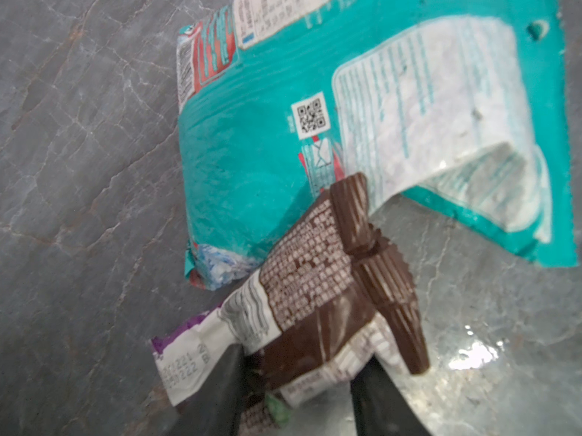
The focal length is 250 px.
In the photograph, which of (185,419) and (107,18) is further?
(107,18)

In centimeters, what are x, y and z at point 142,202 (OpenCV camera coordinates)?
(-8.3, -0.8, 14.2)

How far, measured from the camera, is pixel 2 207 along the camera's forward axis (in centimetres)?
15.7

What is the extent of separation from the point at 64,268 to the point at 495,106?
20.8 centimetres

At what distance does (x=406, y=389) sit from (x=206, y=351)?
0.285 feet

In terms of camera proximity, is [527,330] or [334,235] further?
[527,330]

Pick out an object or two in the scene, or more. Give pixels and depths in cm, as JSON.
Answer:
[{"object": "dark brown bar", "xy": [317, 305], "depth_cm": 7.2}, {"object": "teal packet", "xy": [356, 111], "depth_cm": 8.3}]

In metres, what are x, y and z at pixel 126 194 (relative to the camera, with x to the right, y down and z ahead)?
(-0.094, -0.012, 0.144)

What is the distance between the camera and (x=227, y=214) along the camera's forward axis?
10.1 cm

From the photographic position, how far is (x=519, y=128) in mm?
68

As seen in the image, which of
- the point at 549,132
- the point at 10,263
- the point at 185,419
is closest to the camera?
the point at 185,419

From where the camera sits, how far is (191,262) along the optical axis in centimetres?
11.4

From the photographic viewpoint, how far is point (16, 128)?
0.16m

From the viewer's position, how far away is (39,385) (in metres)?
0.14

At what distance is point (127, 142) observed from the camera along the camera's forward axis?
0.15 m

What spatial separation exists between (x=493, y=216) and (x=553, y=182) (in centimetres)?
2.5

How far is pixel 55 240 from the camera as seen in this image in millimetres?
148

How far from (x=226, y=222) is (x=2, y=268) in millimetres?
156
